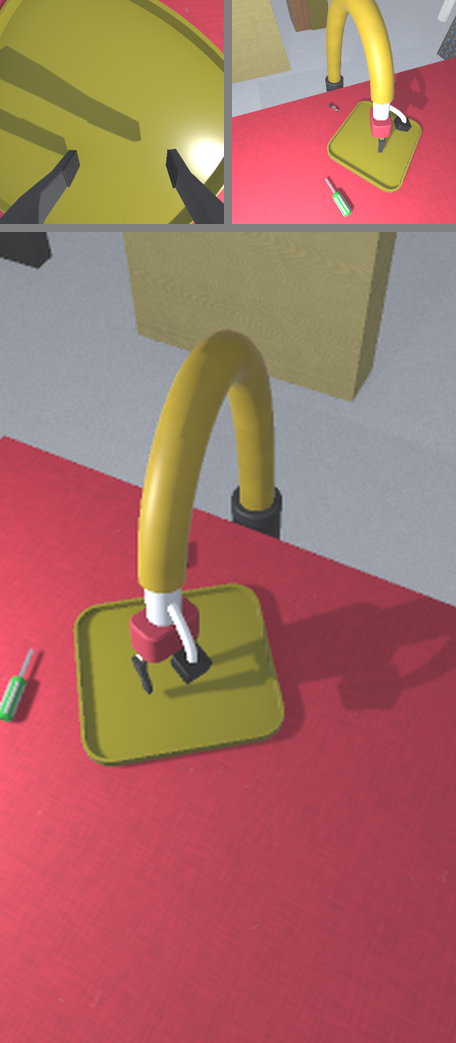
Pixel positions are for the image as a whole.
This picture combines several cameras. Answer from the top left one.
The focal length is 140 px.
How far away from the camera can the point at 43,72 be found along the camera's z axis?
0.11 metres

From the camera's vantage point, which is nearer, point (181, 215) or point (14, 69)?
point (14, 69)

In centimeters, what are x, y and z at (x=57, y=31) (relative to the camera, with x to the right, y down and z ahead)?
(-4.7, -6.6, 10.1)

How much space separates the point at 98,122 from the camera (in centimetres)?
11.4

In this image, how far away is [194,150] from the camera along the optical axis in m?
0.12

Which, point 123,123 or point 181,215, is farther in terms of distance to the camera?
point 181,215

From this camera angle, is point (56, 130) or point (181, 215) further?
point (181, 215)

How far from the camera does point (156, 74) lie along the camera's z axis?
0.355ft

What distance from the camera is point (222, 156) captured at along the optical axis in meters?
0.12

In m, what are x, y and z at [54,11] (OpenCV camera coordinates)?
(-0.053, -0.086, 0.097)

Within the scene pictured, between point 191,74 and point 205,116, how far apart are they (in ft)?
0.14

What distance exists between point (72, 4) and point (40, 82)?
71mm

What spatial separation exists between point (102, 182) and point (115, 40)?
0.12m

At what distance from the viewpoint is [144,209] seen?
0.13 metres

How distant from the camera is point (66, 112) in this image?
11.3 cm

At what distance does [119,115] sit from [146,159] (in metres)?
0.05

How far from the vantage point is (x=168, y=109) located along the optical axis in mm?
113
